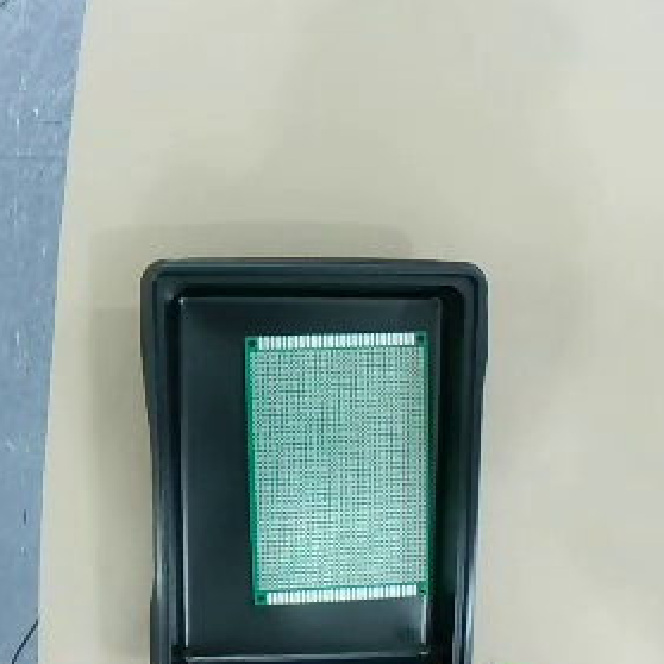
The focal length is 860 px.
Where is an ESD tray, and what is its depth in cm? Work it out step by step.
Pixel: (167, 489)
Opposite edges: (153, 485), (479, 485)
Apparent span = 479 - 153 = 326 px
Real span ≈ 13.3 cm
Depth = focal length · real span / apparent span = 860 · 13.3 / 326 = 35.1 cm
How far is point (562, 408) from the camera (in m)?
0.38
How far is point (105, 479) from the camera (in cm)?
37.2
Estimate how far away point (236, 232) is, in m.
0.36
